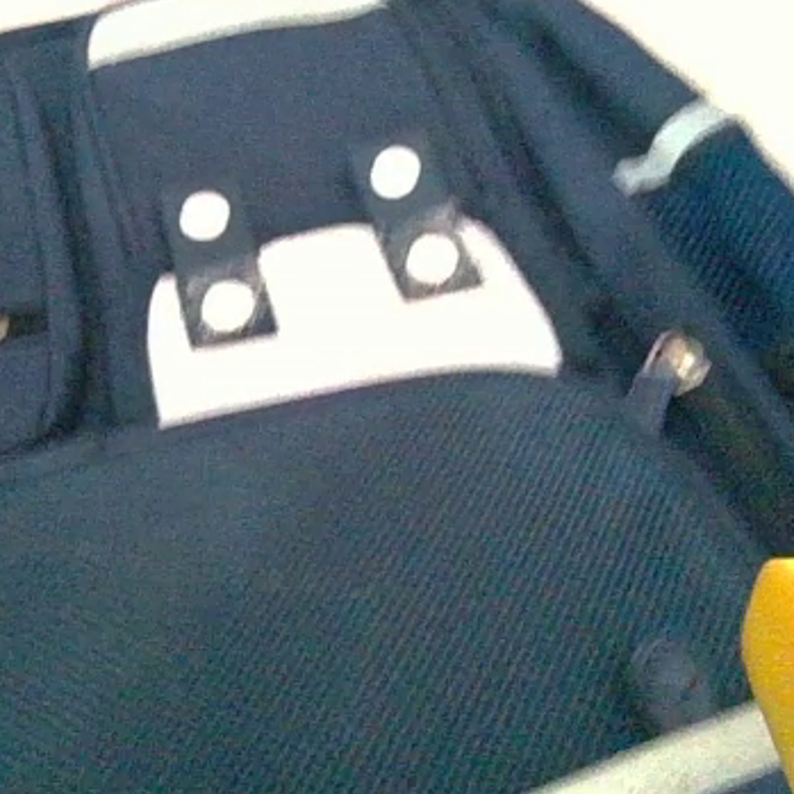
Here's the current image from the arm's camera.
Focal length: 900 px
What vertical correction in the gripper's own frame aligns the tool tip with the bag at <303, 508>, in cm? 5 cm down
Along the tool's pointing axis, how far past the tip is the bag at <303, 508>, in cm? 8 cm
